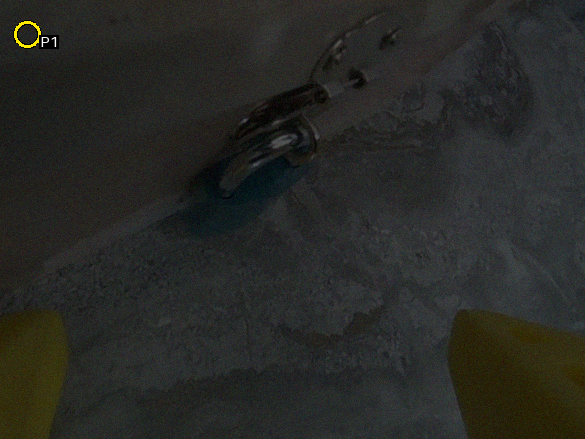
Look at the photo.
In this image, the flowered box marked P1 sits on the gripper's left.
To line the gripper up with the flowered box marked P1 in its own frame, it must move 63 millimetres up.
